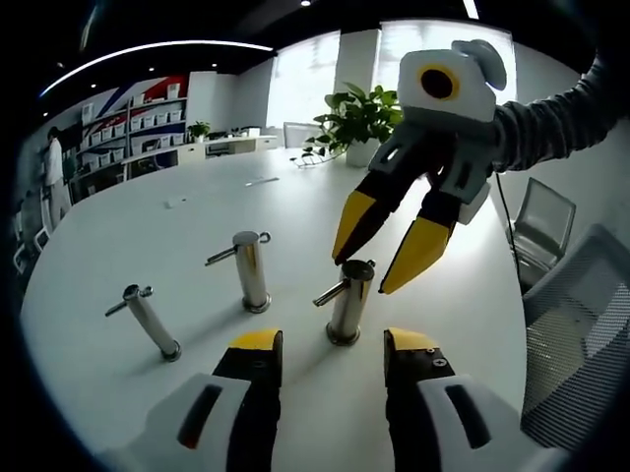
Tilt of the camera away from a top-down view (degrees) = 61
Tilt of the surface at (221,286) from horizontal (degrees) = 0
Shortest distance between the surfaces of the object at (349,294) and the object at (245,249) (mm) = 43
